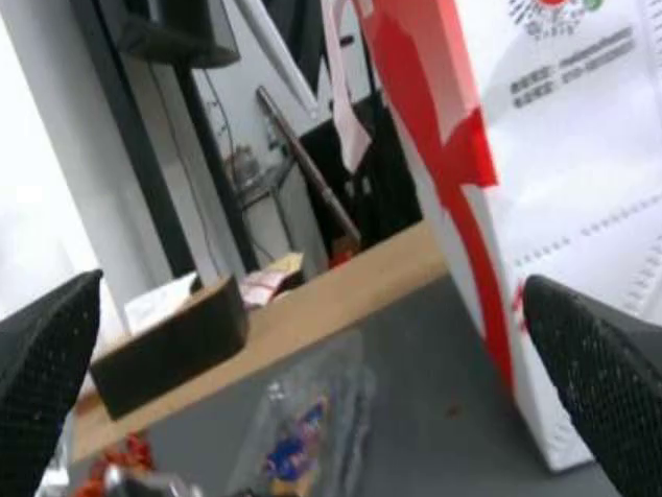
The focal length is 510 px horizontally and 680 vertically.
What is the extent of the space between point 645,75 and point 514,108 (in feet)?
0.197

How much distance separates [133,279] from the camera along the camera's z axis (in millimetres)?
951

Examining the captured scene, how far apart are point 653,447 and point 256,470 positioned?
0.378 metres

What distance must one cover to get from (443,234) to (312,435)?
0.544ft

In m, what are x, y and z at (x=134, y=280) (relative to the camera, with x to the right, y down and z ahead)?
(-0.389, 0.048, 0.957)

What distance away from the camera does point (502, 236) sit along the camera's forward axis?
0.896ft

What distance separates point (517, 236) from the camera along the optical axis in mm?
273

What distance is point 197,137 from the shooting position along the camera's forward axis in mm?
1406

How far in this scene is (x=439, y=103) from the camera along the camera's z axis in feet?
0.960

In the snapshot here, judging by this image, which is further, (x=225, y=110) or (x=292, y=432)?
(x=225, y=110)

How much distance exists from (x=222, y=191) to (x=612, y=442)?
140.1cm

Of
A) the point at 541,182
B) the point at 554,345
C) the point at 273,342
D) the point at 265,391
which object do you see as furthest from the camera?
the point at 273,342

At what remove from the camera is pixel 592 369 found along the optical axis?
10.4cm

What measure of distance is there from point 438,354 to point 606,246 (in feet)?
0.687

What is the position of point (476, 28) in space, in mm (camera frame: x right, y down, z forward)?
(69, -80, 256)

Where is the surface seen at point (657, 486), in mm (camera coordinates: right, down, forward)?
(53, 29, 88)

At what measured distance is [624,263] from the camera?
27.5 cm

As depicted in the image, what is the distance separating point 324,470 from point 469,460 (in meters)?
0.111

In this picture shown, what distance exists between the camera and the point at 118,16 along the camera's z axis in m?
0.845

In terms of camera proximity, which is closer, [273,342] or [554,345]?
[554,345]

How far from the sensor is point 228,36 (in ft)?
4.898

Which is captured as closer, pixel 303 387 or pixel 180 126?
pixel 303 387

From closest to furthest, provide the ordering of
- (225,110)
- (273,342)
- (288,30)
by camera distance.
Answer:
(273,342) → (288,30) → (225,110)
